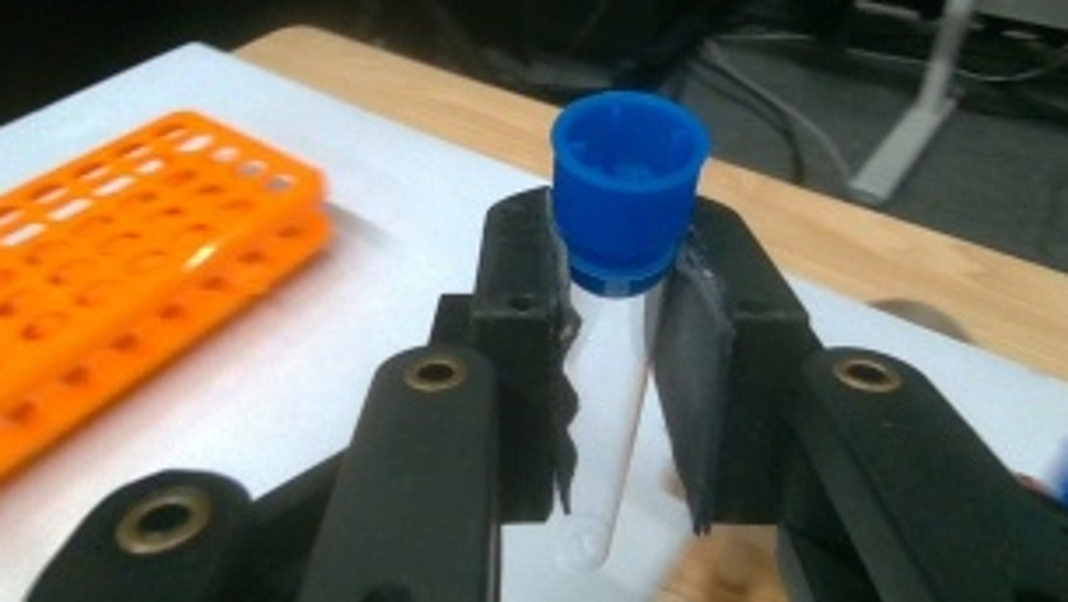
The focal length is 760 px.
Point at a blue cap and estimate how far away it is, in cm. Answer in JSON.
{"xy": [628, 138], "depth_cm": 7.1}
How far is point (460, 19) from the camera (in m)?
1.645
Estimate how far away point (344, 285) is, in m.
0.373
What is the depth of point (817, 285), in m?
0.357
